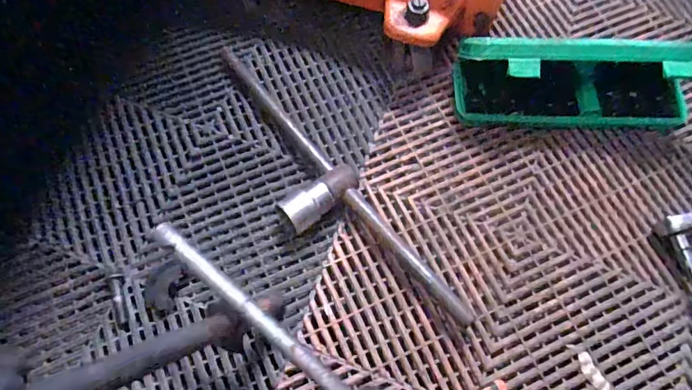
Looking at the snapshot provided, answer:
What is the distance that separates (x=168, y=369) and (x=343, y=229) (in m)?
0.239

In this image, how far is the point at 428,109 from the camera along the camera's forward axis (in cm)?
62.5

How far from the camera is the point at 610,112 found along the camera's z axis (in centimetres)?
62.2

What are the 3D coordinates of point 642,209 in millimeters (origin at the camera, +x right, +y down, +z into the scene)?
(359, 18, 573)

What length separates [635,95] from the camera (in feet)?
1.997

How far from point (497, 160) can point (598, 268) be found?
0.557ft

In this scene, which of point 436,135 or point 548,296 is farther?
point 436,135

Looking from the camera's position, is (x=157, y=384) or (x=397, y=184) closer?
(x=157, y=384)

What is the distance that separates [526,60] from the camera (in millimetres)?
524

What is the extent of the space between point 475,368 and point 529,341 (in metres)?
0.067

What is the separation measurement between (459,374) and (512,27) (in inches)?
18.82

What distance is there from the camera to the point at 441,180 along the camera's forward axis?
1.930 feet

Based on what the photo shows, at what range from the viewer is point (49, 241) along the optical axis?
0.540 m

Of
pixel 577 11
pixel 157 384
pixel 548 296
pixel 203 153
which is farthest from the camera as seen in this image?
pixel 577 11

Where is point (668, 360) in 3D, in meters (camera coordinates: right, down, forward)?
(0.347, 0.177, 0.511)

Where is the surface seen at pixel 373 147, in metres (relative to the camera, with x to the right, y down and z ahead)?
(0.036, -0.061, 0.603)

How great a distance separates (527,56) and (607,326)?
311mm

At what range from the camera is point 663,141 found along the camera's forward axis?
1.996 ft

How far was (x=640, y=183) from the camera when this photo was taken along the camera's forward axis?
23.12 inches

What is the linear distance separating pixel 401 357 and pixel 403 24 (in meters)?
0.382

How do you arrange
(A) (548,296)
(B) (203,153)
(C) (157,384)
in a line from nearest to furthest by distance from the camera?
(C) (157,384) → (A) (548,296) → (B) (203,153)

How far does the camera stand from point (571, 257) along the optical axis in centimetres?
55.0

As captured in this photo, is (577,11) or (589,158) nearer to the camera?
(589,158)
